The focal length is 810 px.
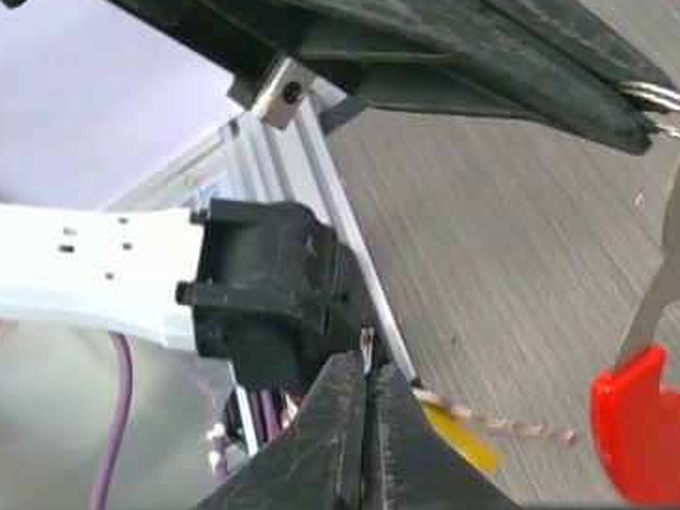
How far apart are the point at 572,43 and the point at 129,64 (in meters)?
0.597

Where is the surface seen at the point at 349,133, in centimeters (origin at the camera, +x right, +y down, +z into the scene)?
(0.9, -9.8, 65.5)

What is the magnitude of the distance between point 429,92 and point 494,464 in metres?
0.304

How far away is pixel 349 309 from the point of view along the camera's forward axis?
1.549 feet

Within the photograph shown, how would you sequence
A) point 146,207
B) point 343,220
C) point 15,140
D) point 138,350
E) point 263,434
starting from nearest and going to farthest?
point 263,434
point 343,220
point 138,350
point 15,140
point 146,207

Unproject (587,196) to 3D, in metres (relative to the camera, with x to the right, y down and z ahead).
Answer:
(0.155, -0.036, 0.497)

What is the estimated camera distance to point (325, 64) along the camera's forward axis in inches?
7.45

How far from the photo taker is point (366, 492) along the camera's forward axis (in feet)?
0.289

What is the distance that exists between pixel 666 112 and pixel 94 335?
2.037 ft

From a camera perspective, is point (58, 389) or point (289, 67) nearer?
point (289, 67)

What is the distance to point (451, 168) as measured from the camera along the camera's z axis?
0.572 m

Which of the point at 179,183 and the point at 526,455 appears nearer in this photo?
the point at 526,455

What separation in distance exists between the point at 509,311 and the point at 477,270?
41 millimetres

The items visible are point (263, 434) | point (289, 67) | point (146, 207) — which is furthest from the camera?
point (146, 207)

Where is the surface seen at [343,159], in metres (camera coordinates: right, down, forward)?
(0.004, -0.075, 0.642)

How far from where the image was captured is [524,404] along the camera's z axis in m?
0.447

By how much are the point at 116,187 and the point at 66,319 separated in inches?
14.44

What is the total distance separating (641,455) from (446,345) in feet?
1.115

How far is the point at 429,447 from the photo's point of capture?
0.099m

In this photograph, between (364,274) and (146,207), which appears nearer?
(364,274)

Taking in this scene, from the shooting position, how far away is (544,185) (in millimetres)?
519

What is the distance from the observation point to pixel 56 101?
27.21 inches

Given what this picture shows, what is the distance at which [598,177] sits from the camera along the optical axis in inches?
19.67
